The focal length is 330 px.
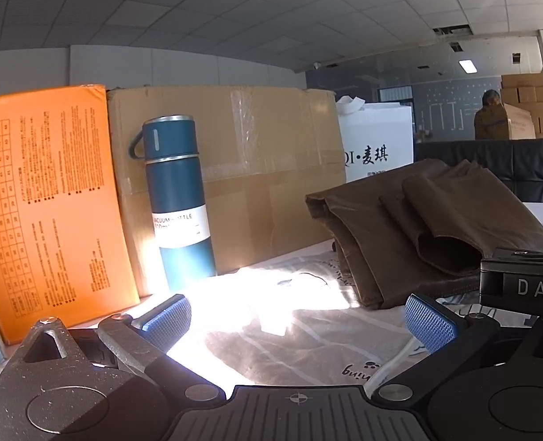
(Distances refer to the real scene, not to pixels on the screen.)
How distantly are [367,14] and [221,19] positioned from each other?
175.2 cm

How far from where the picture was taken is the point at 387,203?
0.350 meters

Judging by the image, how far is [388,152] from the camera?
684 mm

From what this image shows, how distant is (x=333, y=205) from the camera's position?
36.1 cm

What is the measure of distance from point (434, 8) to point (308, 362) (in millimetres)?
4250

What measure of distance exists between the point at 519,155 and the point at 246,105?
4.657 feet

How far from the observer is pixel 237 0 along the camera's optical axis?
2829 millimetres

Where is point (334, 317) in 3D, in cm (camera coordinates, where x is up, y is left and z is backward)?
(-8.5, -5.4, -27.7)

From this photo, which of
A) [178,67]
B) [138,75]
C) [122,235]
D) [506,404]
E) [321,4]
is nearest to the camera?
[506,404]

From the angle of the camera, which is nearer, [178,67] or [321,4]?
[321,4]

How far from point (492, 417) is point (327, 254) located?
427 millimetres

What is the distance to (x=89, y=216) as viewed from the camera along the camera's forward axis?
1.126 ft

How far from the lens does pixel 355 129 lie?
0.661 m

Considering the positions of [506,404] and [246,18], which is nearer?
[506,404]

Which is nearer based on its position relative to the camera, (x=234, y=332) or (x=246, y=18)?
(x=234, y=332)

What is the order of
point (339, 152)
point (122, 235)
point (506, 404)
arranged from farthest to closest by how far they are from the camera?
point (339, 152)
point (122, 235)
point (506, 404)

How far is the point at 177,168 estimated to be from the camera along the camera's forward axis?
34.1 centimetres

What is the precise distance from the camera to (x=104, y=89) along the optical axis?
13.38 inches

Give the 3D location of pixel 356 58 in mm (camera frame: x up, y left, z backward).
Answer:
(2815, -1430, -5116)

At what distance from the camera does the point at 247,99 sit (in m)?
0.472

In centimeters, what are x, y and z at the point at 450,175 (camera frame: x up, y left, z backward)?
(5.7, -22.6, -37.4)

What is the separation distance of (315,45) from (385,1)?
159.3cm

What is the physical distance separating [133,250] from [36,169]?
0.514 feet
